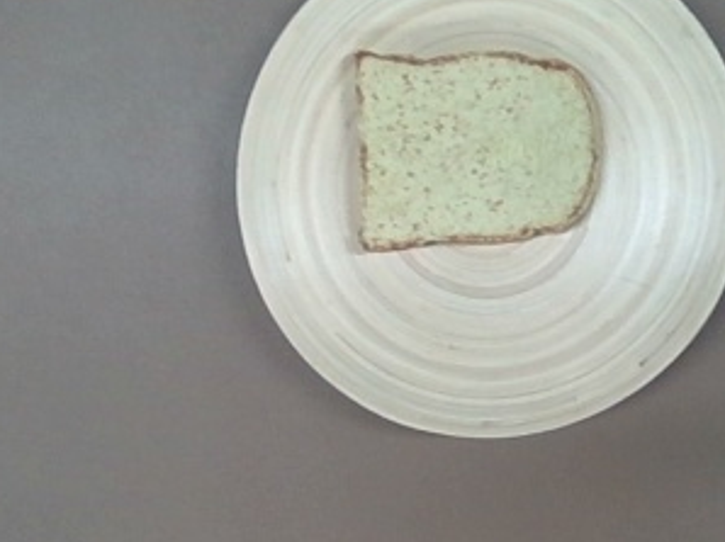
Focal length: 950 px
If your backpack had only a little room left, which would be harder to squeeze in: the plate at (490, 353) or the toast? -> the plate
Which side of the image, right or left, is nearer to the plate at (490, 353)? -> right
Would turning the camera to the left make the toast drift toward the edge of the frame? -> yes
